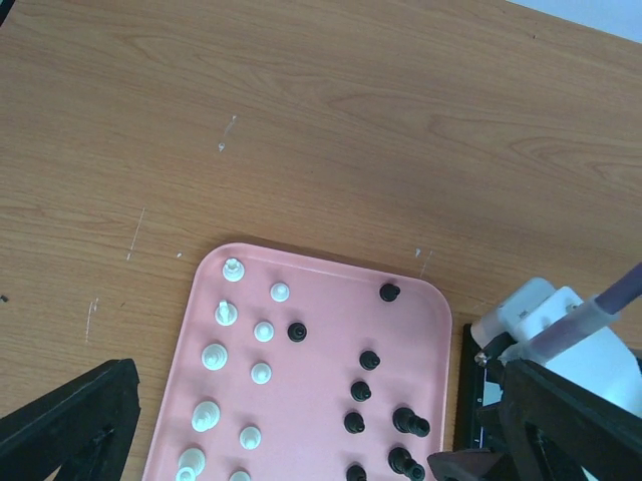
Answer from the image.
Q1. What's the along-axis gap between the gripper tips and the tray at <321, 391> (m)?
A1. 0.164 m

